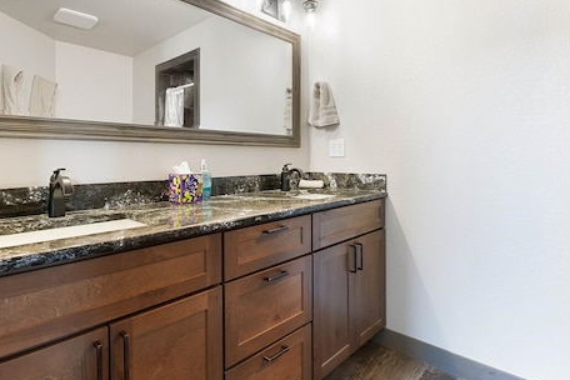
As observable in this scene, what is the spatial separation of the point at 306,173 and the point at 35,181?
1554 mm

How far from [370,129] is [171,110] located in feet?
3.75

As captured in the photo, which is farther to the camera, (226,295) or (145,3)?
(145,3)

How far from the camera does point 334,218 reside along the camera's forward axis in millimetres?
1641

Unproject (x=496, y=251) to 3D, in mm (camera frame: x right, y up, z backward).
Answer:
(1027, -293, -1687)

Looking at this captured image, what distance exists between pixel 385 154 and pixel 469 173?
46 centimetres

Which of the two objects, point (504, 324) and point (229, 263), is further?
point (504, 324)

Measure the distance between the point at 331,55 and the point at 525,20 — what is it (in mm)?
1078

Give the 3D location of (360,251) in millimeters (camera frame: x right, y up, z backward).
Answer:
(392, -311, -1814)

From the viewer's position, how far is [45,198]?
1.31 metres

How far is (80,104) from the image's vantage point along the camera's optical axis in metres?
1.39

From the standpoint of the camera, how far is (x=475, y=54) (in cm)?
167

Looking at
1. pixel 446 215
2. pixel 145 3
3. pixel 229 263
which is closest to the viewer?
pixel 229 263

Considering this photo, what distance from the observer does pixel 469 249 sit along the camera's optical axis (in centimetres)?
177

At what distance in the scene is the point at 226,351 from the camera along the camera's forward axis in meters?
1.20

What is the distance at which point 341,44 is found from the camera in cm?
218

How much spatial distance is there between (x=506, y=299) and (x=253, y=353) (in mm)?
1233

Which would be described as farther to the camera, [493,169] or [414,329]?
[414,329]

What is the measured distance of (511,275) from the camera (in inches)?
65.2

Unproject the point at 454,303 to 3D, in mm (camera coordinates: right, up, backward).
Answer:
(884, -581, -1843)

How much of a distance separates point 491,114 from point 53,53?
1928mm

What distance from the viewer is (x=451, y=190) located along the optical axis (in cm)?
180

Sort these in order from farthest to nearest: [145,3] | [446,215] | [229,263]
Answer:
[446,215], [145,3], [229,263]
